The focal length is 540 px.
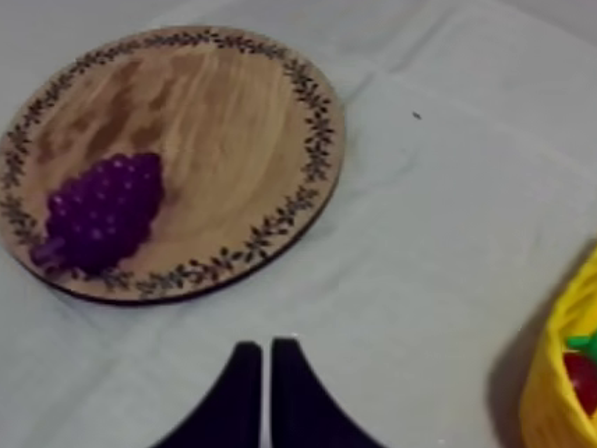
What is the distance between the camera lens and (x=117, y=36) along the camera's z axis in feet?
1.728

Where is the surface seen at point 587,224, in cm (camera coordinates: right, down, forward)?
(23.4, -0.1, 39.5)

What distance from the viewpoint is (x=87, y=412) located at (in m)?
0.316

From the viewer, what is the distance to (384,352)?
34.1 cm

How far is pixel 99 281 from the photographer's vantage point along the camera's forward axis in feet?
1.170

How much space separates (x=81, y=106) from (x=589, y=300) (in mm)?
456

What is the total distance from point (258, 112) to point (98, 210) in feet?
0.559

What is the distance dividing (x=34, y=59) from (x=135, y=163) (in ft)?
0.824

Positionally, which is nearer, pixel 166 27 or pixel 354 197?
pixel 354 197

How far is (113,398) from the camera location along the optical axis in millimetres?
321

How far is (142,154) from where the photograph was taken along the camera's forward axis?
1.301 feet

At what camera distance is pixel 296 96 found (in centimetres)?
45.7

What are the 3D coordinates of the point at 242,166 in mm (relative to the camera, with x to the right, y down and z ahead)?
(-44, -44, 419)

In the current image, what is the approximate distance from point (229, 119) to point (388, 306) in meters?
0.208

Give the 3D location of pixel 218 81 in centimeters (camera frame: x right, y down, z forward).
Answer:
(-7.2, -12.9, 47.6)

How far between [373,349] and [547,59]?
0.372 meters

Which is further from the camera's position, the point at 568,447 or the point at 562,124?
the point at 562,124

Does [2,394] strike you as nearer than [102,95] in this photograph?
Yes

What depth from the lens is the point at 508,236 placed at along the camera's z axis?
38.8 cm

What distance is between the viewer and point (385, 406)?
321mm

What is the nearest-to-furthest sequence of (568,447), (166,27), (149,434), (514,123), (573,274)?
(568,447) → (149,434) → (573,274) → (514,123) → (166,27)

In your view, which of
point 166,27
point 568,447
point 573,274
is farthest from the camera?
point 166,27

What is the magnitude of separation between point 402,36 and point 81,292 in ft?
1.268
